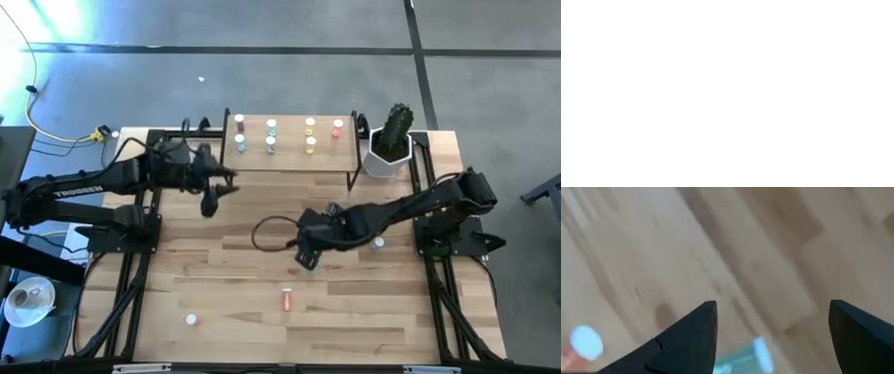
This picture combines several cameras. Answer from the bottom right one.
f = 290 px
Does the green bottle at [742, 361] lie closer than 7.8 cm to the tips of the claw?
no
